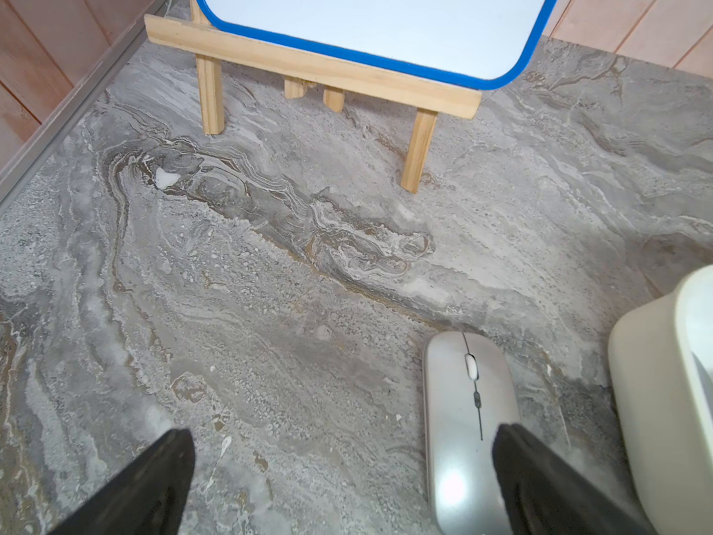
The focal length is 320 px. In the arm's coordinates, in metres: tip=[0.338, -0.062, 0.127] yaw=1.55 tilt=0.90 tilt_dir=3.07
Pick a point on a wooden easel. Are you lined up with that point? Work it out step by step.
Wooden easel: at (315, 70)
Where the gripper would land, going straight down: (333, 425)
Offset right in the image ≈ -0.017 m
Offset up in the image ≈ 0.192 m
Image right, in the arm's axes = (cos(yaw), sin(yaw)) = (cos(1.55), sin(1.55)) = (0.021, 1.000)
Image up, in the arm's axes = (-sin(yaw), cos(yaw)) = (-1.000, 0.021)
Move = offset right × image right + offset up × image up = -0.017 × (0.021, 1.000) + 0.192 × (-1.000, 0.021) = (-0.192, -0.013) m
Target = tip + move = (0.338, -0.062) + (-0.192, -0.013) = (0.146, -0.075) m
Length of the move = √((-0.192)² + (-0.013)²) = 0.192 m
Lined up (within 0.02 m)? 0.192 ≥ 0.02, so no
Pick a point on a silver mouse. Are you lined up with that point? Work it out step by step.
Silver mouse: at (469, 410)
Where the gripper would land, going straight down: (333, 425)
Offset right in the image ≈ 0.077 m
Offset up in the image ≈ 0.008 m
Image right, in the arm's axes = (cos(yaw), sin(yaw)) = (cos(1.55), sin(1.55)) = (0.021, 1.000)
Image up, in the arm's axes = (-sin(yaw), cos(yaw)) = (-1.000, 0.021)
Move = offset right × image right + offset up × image up = 0.077 × (0.021, 1.000) + 0.008 × (-1.000, 0.021) = (-0.006, 0.077) m
Target = tip + move = (0.338, -0.062) + (-0.006, 0.077) = (0.332, 0.015) m
Length of the move = √((-0.006)² + 0.077²) = 0.077 m
Lined up (within 0.02 m)? 0.077 ≥ 0.02, so no
